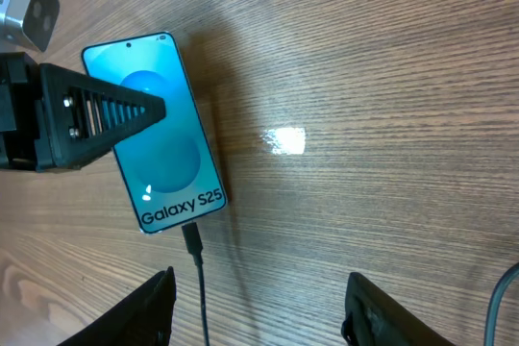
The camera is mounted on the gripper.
**Is the closest approach of the TCP's axis to the phone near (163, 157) within 4 centimetres? (Y/N)**
N

**How far should I advance the hand so its fingertips are level with the phone? (in cm) Roughly is fine. Don't use digits.**
fifteen centimetres

